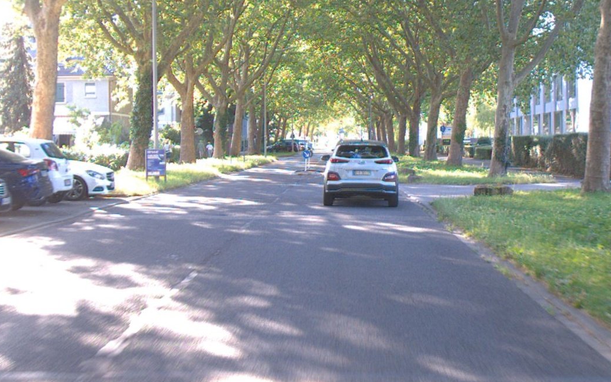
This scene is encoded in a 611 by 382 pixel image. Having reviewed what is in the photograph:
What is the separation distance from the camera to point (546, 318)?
27.5 ft

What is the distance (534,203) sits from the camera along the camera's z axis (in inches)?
828

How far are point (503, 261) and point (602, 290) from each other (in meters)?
3.32

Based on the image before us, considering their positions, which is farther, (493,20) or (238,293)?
(493,20)

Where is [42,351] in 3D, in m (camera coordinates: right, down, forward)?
(-1.91, 1.11, 7.10)

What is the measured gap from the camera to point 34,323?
8.27 m

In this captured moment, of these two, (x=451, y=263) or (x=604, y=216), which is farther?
(x=604, y=216)

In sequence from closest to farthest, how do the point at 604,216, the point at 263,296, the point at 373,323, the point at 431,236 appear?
the point at 373,323
the point at 263,296
the point at 431,236
the point at 604,216

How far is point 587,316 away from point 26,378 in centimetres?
486

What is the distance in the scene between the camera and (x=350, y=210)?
70.2 ft

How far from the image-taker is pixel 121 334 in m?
7.66

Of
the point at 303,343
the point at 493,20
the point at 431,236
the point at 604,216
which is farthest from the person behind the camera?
the point at 493,20

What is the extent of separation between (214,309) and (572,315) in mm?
3270

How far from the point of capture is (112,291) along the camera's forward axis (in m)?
10.1

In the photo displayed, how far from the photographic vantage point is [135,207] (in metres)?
22.6

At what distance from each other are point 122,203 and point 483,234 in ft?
38.1

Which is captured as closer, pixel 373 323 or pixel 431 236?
pixel 373 323

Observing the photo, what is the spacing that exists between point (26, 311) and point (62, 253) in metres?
4.54

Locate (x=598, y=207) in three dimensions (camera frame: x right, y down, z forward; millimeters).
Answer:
(6056, 328, 19235)

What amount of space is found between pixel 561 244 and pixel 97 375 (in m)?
8.27

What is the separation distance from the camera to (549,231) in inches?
552

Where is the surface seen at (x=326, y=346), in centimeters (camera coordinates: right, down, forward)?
(16, 111, 720)

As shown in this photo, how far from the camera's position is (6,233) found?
645 inches
